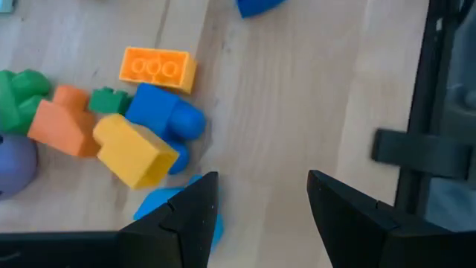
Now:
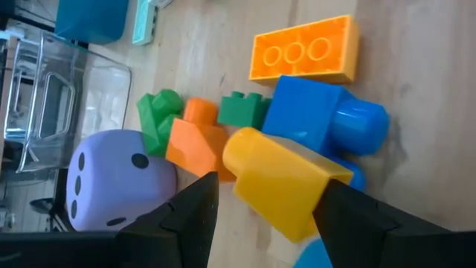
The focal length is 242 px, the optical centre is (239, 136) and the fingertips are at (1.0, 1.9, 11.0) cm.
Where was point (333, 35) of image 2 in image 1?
[178, 62]
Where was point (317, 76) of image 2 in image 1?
[166, 87]
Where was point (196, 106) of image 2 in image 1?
[67, 92]
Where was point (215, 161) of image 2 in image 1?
[83, 140]
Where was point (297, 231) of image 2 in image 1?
[135, 181]
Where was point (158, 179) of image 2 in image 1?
[15, 156]
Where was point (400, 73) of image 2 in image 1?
[215, 92]
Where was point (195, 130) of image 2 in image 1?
[65, 114]
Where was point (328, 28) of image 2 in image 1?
[176, 57]
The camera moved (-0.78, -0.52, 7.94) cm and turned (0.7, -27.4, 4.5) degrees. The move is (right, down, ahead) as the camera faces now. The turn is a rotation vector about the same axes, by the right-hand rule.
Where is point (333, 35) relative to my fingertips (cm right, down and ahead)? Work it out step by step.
Match in image 1: (178, 62)
Lens distortion: small
Corrected for the turn = (178, 62) rotated by (-0.7, 27.4, -4.5) degrees = (290, 66)
Parallax in x = 290 - 333 = -43 px
Pixels from centre = 290 - 239 = 51 px
Depth = (focal length * move right - pixels from centre * move ahead) / parallax = (242 * (-0.78) - 51 * 7.94) / (-43) = (-188.76 - 404.94) / (-43) = -593.7 / (-43) = 13.8 cm
Right of the camera = (x - centre x) * depth / focal length = (333 - 239) * 13.8 / 242 = 5.4 cm
Down from the camera = (y - centre y) * depth / focal length = (35 - 136) * 13.8 / 242 = -5.8 cm
Offset = (right, down, depth) - fingertips = (5.4, -5.8, 13.8) - (1.0, 1.9, 11.0) = (4.4, -7.7, 2.8) cm
Between the fingers? no
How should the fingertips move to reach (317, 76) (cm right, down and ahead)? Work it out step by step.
Match in image 1: (166, 87)
Lens distortion: small
Corrected for the turn = (166, 87) rotated by (-0.7, 27.4, -4.5) degrees = (281, 93)
Parallax in x = 281 - 317 = -36 px
Pixels from centre = 281 - 239 = 42 px
Depth = (focal length * move right - pixels from centre * move ahead) / parallax = (242 * (-0.78) - 42 * 7.94) / (-36) = (-188.76 - 333.48) / (-36) = -522.24 / (-36) = 14.5 cm
Right of the camera = (x - centre x) * depth / focal length = (317 - 239) * 14.5 / 242 = 4.7 cm
Down from the camera = (y - centre y) * depth / focal length = (76 - 136) * 14.5 / 242 = -3.6 cm
Offset = (right, down, depth) - fingertips = (4.7, -3.6, 14.5) - (1.0, 1.9, 11.0) = (3.7, -5.5, 3.5) cm
Between the fingers? no
